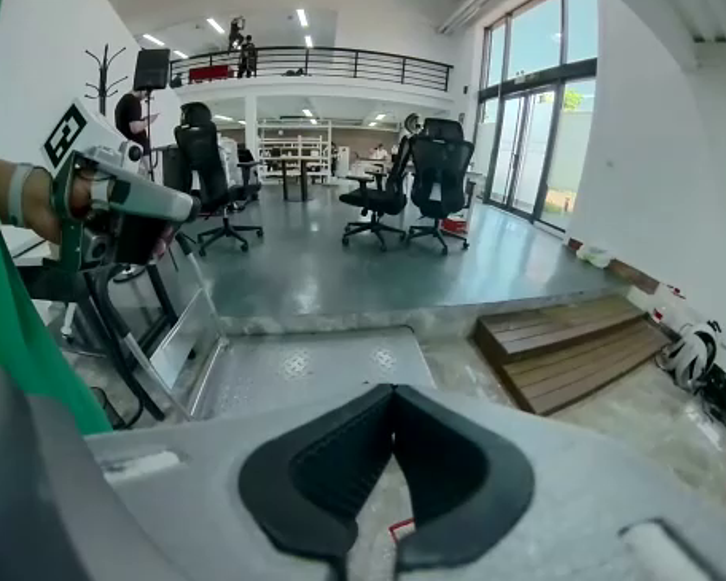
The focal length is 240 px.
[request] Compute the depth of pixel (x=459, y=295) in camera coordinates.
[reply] 1.5m
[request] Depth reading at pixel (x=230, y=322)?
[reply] 1.3m
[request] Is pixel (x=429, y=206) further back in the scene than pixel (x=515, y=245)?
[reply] No
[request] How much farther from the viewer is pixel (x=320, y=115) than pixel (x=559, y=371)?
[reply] 4.7m
